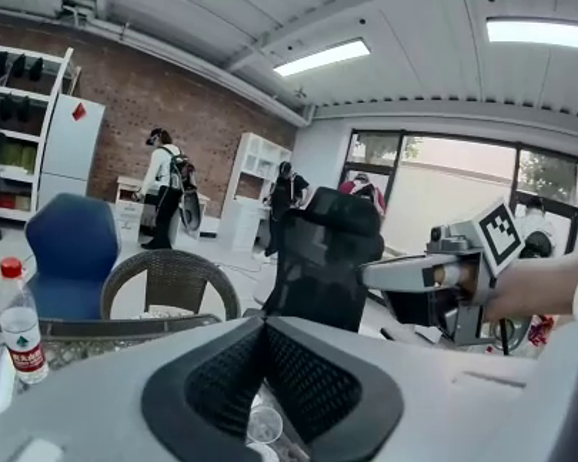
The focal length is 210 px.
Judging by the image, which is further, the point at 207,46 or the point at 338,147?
the point at 338,147

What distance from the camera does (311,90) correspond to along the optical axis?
320.7 centimetres

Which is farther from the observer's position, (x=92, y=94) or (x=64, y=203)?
(x=92, y=94)

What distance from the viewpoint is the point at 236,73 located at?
3.036 metres

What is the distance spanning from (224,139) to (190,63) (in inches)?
51.43

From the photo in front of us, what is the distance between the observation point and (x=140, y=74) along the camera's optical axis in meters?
2.056

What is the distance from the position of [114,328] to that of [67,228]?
0.653 meters

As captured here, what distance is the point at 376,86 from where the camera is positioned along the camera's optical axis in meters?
2.587

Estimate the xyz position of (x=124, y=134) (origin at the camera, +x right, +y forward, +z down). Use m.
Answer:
(-2.199, 2.222, -1.285)

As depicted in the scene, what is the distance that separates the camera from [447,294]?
0.226m

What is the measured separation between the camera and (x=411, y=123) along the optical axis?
2.751 m

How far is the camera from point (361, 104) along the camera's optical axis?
3166 mm

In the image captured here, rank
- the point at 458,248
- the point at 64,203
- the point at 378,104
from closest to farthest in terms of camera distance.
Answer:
the point at 458,248, the point at 64,203, the point at 378,104

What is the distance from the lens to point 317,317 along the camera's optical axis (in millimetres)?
926

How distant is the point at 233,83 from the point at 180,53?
890mm

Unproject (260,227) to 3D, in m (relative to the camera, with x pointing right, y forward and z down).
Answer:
(-0.541, 4.051, -0.066)

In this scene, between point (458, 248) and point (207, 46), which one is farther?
point (207, 46)

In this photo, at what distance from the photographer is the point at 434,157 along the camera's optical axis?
9.139 feet

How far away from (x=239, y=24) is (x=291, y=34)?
0.736m

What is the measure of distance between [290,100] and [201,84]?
178.7cm

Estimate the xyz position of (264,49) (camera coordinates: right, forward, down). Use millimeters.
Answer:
(-234, 2034, -2163)

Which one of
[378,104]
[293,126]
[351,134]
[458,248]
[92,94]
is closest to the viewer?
[458,248]

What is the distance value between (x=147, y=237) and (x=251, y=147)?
2.147 meters
